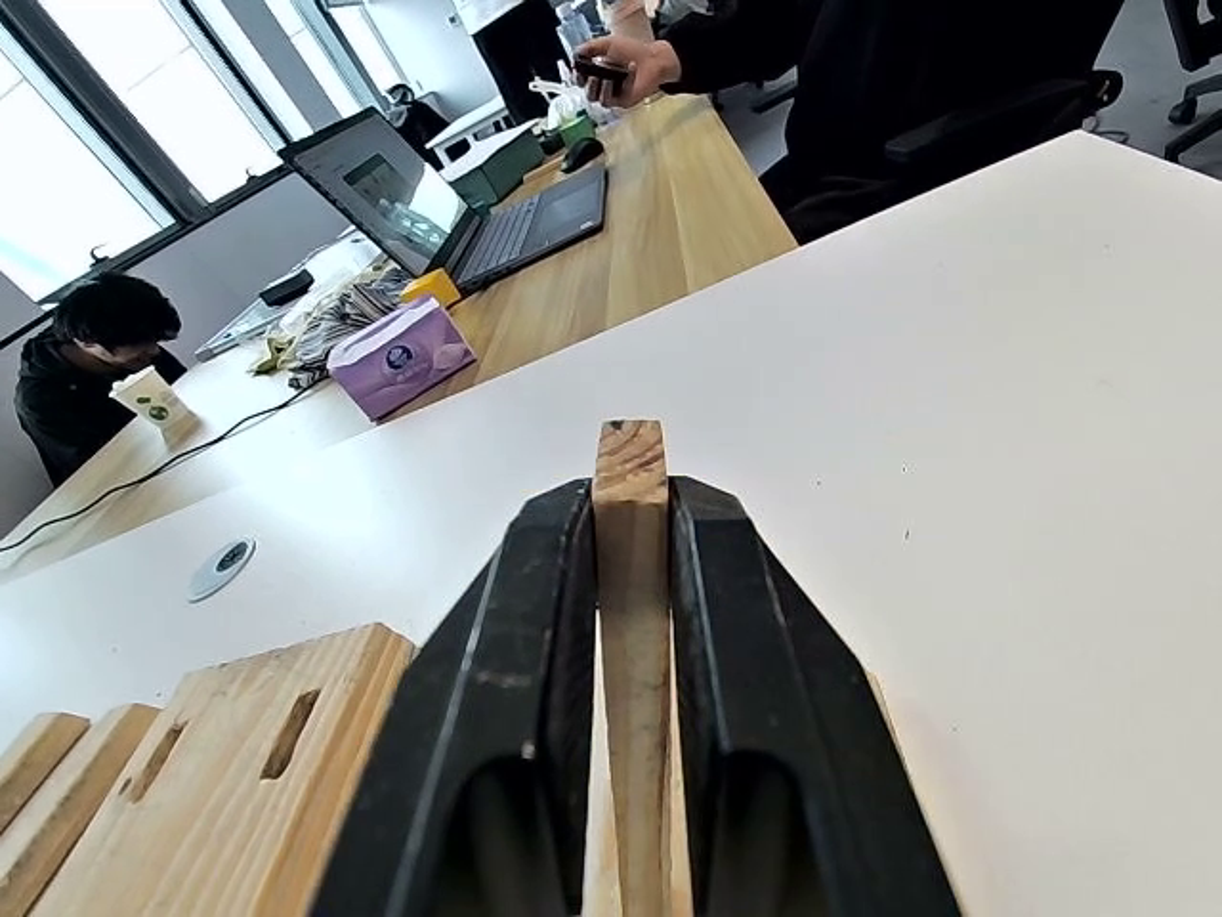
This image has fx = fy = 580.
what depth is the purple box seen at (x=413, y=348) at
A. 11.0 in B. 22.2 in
B
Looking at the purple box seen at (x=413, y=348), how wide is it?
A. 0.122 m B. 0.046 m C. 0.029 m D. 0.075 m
A
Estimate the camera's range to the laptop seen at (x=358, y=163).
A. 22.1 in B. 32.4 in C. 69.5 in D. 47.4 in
B
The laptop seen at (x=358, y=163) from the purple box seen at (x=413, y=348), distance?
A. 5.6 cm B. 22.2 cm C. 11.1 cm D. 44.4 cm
D
